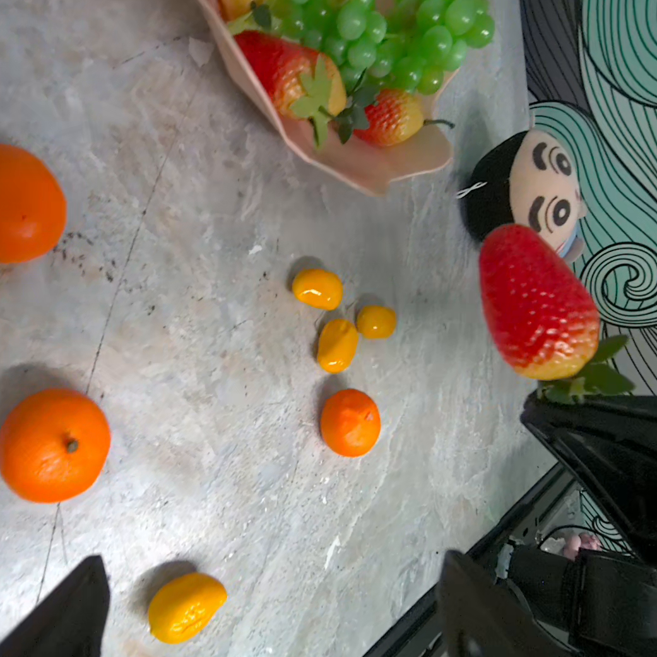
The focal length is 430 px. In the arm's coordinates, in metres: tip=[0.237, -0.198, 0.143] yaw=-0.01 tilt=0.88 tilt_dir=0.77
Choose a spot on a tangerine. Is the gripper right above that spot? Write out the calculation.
Tangerine: pixel (54, 437)
Spot straight below the gripper: (105, 478)
Gap right in the picture ~ -0.021 m
Gap up in the picture ~ 0.019 m
Picture right, in the arm's axes = (cos(yaw), sin(yaw)) = (cos(-0.01), sin(-0.01)) = (1.000, -0.010)
Picture up, in the arm's axes = (-sin(yaw), cos(yaw)) = (0.010, 1.000)
Move = gap right * picture right + gap up * picture up = -0.021 * (1.000, -0.010) + 0.019 * (0.010, 1.000) = (-0.021, 0.019) m
Goal = tip + move = (0.237, -0.198) + (-0.021, 0.019) = (0.216, -0.179) m
Distance to move = sqrt((-0.021)**2 + 0.019**2) = 0.028 m
Lined up (within 0.02 m)? 0.028 >= 0.02, so no
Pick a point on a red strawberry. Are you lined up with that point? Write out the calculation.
Red strawberry: pixel (543, 316)
Spot straight below the gripper: (105, 478)
Gap right in the picture ~ 0.116 m
Gap up in the picture ~ 0.060 m
Picture right, in the arm's axes = (cos(yaw), sin(yaw)) = (cos(-0.01), sin(-0.01)) = (1.000, -0.010)
Picture up, in the arm's axes = (-sin(yaw), cos(yaw)) = (0.010, 1.000)
Move = gap right * picture right + gap up * picture up = 0.116 * (1.000, -0.010) + 0.060 * (0.010, 1.000) = (0.117, 0.059) m
Goal = tip + move = (0.237, -0.198) + (0.117, 0.059) = (0.354, -0.139) m
Distance to move = sqrt(0.117**2 + 0.059**2) = 0.131 m
Lined up (within 0.02 m)? 0.131 >= 0.02, so no
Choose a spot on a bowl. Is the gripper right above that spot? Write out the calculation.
Bowl: pixel (391, 166)
Spot straight below the gripper: (105, 478)
Gap right in the picture ~ 0.168 m
Gap up in the picture ~ 0.168 m
Picture right, in the arm's axes = (cos(yaw), sin(yaw)) = (cos(-0.01), sin(-0.01)) = (1.000, -0.010)
Picture up, in the arm's axes = (-sin(yaw), cos(yaw)) = (0.010, 1.000)
Move = gap right * picture right + gap up * picture up = 0.168 * (1.000, -0.010) + 0.168 * (0.010, 1.000) = (0.170, 0.166) m
Goal = tip + move = (0.237, -0.198) + (0.170, 0.166) = (0.407, -0.032) m
Distance to move = sqrt(0.170**2 + 0.166**2) = 0.238 m
Lined up (within 0.02 m)? 0.238 >= 0.02, so no
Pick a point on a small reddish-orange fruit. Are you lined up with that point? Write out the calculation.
Small reddish-orange fruit: pixel (0, 195)
Spot straight below the gripper: (105, 478)
Gap right in the picture ~ -0.044 m
Gap up in the picture ~ 0.102 m
Picture right, in the arm's axes = (cos(yaw), sin(yaw)) = (cos(-0.01), sin(-0.01)) = (1.000, -0.010)
Picture up, in the arm's axes = (-sin(yaw), cos(yaw)) = (0.010, 1.000)
Move = gap right * picture right + gap up * picture up = -0.044 * (1.000, -0.010) + 0.102 * (0.010, 1.000) = (-0.043, 0.102) m
Goal = tip + move = (0.237, -0.198) + (-0.043, 0.102) = (0.194, -0.096) m
Distance to move = sqrt((-0.043)**2 + 0.102**2) = 0.111 m
Lined up (within 0.02 m)? 0.111 >= 0.02, so no
